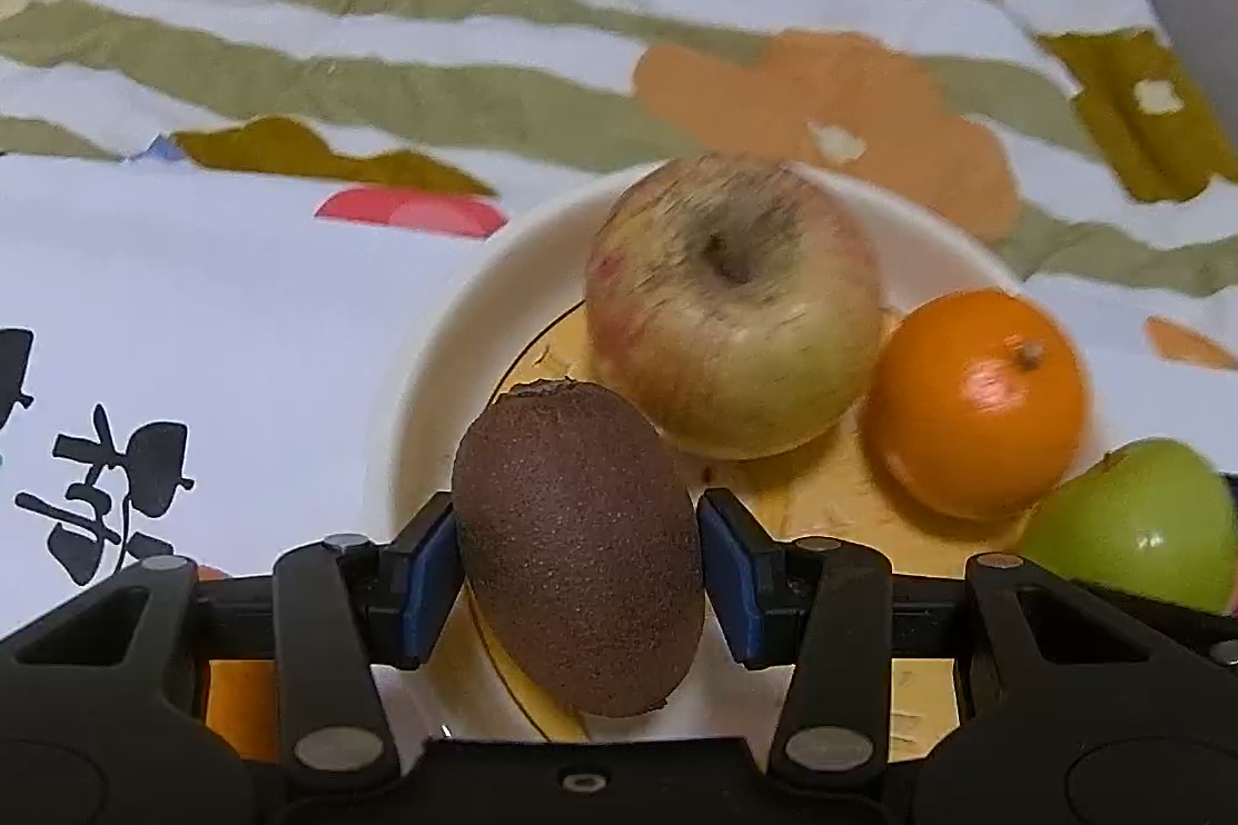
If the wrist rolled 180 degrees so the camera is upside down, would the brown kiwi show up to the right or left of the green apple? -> right
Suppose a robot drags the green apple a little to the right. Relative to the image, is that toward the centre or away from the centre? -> away from the centre
